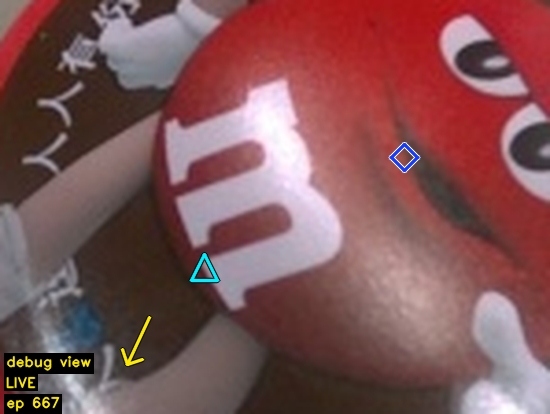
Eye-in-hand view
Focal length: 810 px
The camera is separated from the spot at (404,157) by fifty-four millimetres.
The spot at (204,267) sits fifty-one millimetres from the camera.
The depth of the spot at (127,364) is forty-nine millimetres.
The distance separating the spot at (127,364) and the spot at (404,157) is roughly twenty-three millimetres.
